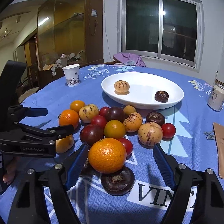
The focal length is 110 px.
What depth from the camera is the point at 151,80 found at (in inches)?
15.28

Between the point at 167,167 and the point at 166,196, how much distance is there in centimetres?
7.8

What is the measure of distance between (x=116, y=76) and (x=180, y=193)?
395 mm

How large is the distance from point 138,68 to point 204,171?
0.602m

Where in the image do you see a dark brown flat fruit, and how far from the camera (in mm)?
[118, 180], 109 mm

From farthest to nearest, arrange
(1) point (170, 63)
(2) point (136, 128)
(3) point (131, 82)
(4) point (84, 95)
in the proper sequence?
(1) point (170, 63) > (3) point (131, 82) > (4) point (84, 95) > (2) point (136, 128)

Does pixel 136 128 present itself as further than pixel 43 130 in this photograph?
Yes

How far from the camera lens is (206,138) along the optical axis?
0.161m

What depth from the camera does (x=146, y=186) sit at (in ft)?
0.374

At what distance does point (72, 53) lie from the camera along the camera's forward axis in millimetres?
1329

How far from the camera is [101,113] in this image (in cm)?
22.5

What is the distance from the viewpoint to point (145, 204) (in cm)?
9.1

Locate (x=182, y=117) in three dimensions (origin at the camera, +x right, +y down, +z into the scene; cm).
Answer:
(17.9, 1.2, 22.7)

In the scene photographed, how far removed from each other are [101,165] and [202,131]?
0.235 metres

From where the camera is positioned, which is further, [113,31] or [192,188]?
[113,31]

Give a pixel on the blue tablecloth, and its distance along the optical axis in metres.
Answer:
[198, 124], 0.200 metres

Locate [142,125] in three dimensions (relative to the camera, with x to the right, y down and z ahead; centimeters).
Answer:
(5.3, 2.3, 17.7)

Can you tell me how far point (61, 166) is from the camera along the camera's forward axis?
6.9cm

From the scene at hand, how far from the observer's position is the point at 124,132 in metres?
0.173

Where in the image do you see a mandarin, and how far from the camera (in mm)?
(107, 155), 106 mm
